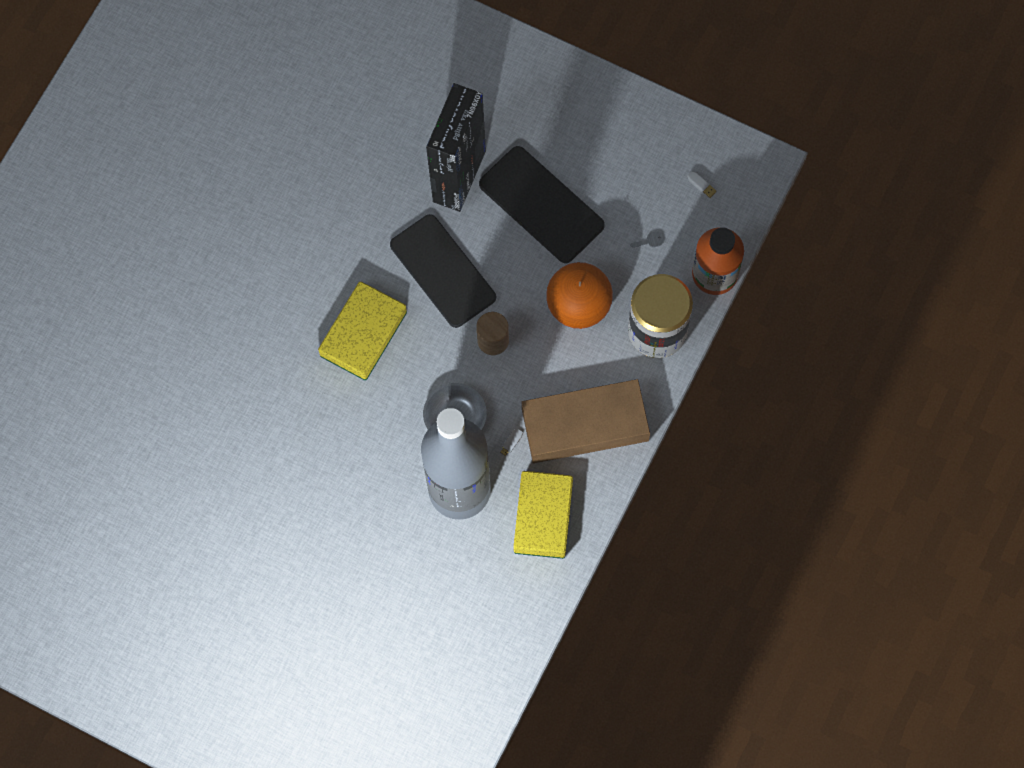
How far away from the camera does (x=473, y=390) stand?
277.6cm

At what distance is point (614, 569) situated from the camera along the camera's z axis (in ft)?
11.72

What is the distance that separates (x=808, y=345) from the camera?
3676 millimetres

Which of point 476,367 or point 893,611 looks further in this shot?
point 893,611

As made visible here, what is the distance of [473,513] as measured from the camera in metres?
2.74

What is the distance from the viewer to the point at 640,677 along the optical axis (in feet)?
11.55

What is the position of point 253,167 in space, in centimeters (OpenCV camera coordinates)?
(-33.0, -27.6, 288.7)

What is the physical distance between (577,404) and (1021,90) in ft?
4.61

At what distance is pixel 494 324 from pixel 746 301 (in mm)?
1021

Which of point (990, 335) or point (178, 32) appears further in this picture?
point (990, 335)

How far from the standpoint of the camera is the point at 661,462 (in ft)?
11.88

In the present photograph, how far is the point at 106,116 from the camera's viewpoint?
114.56 inches

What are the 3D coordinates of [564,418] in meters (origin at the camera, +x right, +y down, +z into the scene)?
(0.064, 0.042, 2.745)

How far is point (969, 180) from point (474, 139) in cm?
126.8

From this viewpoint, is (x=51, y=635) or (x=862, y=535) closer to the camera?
(x=51, y=635)

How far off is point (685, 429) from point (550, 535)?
3.163 feet

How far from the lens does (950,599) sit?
11.652 ft
